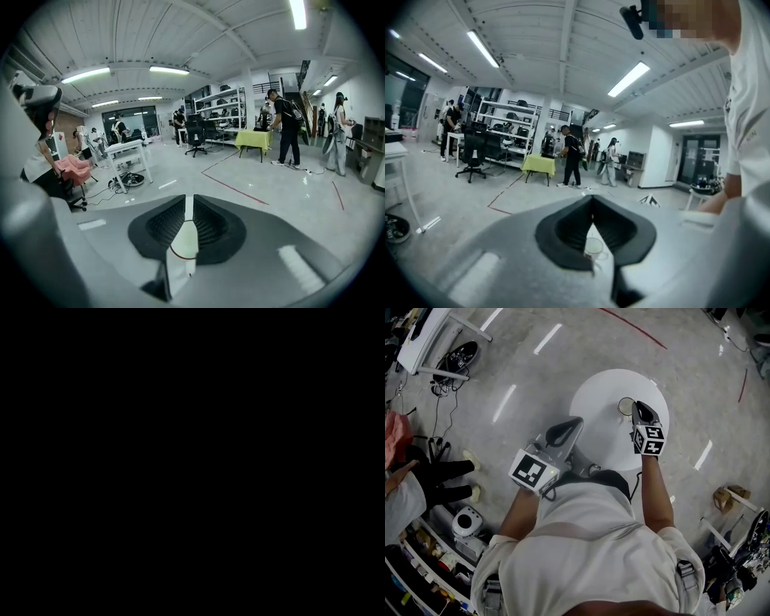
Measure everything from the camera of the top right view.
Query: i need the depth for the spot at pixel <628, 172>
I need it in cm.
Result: 333.6 centimetres
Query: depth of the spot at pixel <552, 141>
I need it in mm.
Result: 6223 millimetres
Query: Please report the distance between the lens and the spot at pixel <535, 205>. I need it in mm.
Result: 1620 millimetres
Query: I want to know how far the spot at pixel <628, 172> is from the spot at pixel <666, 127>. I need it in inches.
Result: 105.0 inches
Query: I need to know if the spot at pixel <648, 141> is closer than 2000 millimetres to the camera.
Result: No
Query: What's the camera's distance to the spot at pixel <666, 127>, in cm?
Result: 317.0 centimetres
